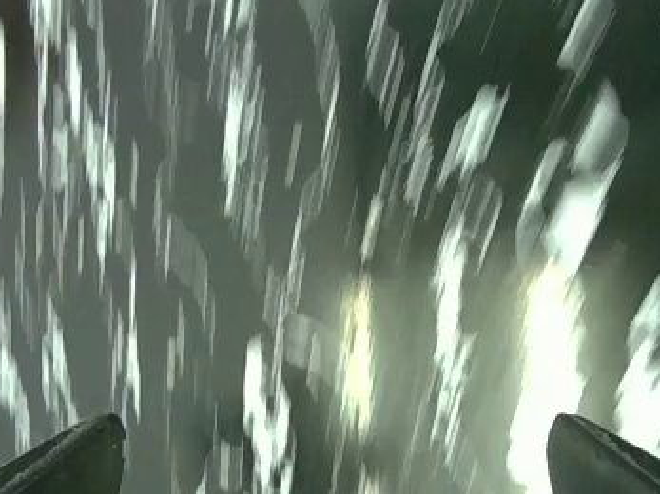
1. If I'm looking through this camera, how far away is the spot at pixel <655, 375>?
23.1cm.
2. Find the depth of the spot at pixel <501, 329>.
26.2cm.
3. Quick one: the spot at pixel <65, 145> or the spot at pixel <442, 477>, which is farther out from the camera?
The spot at pixel <65, 145>.
4. Length of the straight line joining the spot at pixel <655, 375> and the spot at pixel <442, 477>?
9.0cm.
5. Can you measure the spot at pixel <563, 177> to the spot at pixel <504, 244>?
3.0cm.
6. Can you tell how far the spot at pixel <563, 177> is from the camera?
24.8cm.
7. Report the depth value at the spot at pixel <504, 244>.
26.1cm.
8. What's the camera depth reading for the spot at pixel <421, 466>?
28.3cm.
